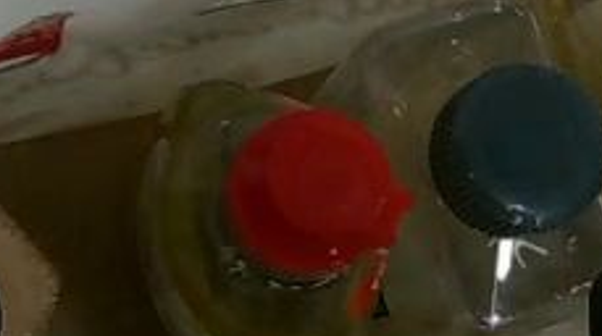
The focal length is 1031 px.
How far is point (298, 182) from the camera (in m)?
0.176
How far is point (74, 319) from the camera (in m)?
0.355
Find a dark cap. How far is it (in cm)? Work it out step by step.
Pixel: (516, 153)
Endpoints: (501, 66), (535, 234)
Span in the image = √((535 − 501)² + (234 − 66)²) = 171 px
Real span ≈ 3.5 cm
Distance from the camera = focal length × real span ÷ span in the image = 1031 × 3.5 ÷ 171 = 21.1 cm
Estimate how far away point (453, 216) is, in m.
0.222
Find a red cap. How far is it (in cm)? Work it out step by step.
Pixel: (311, 187)
Endpoints: (237, 235), (383, 153)
Span in the image = √((383 − 237)² + (235 − 153)²) = 167 px
Real span ≈ 3.1 cm
Distance from the camera = focal length × real span ÷ span in the image = 1031 × 3.1 ÷ 167 = 19.1 cm
